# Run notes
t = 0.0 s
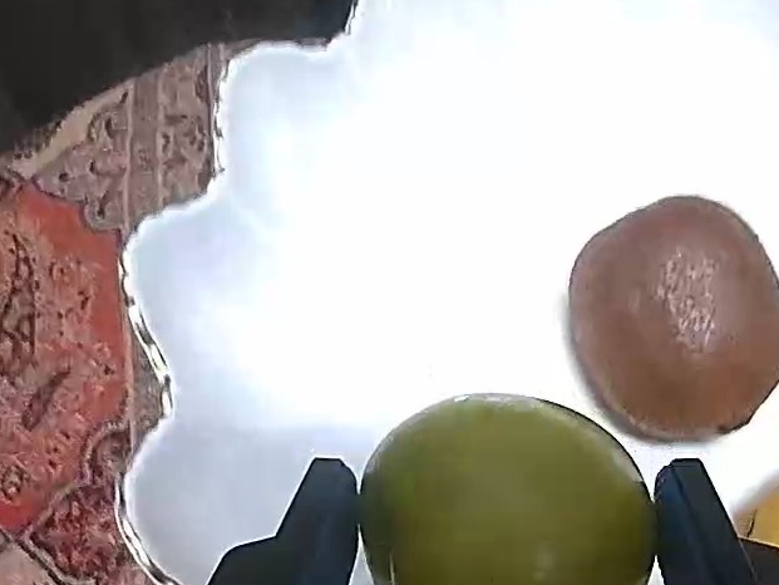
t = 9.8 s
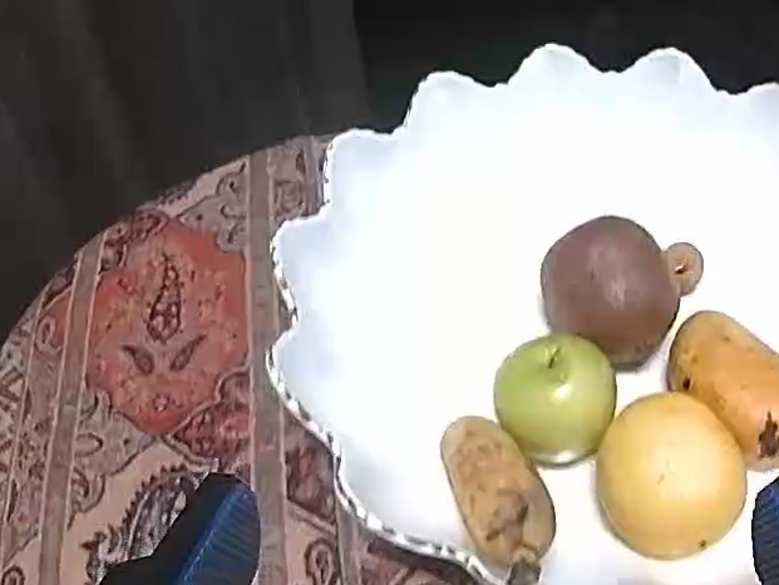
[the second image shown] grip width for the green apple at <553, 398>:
5 cm.
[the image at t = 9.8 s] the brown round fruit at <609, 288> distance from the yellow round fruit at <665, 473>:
9 cm.
